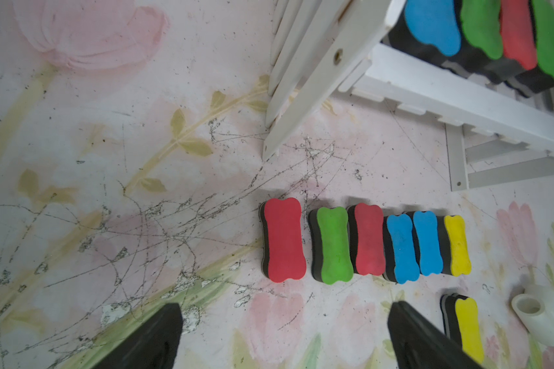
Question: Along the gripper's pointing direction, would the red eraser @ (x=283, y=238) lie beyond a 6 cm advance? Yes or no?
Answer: yes

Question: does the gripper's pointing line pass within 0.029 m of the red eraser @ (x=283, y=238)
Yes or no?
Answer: no

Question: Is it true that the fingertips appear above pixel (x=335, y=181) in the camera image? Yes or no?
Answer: no

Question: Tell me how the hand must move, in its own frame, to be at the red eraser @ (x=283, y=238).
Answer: 0.2 cm to the left, then 4.2 cm down, then 10.1 cm forward

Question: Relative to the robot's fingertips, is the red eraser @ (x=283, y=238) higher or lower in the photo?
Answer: higher

